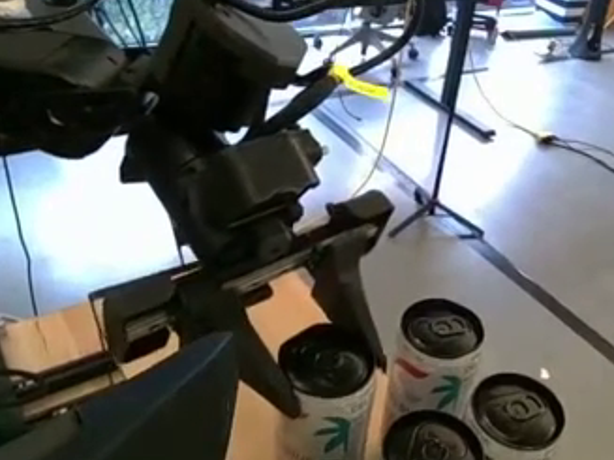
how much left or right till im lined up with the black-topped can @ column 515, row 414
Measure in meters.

0.057 meters right

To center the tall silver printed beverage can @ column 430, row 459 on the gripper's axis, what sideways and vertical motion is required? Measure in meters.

0.008 meters right, 0.156 meters down

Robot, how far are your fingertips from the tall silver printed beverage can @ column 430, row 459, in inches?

Roughly 8.8 inches

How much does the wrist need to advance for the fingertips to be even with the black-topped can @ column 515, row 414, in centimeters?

Roughly 19.5 centimeters

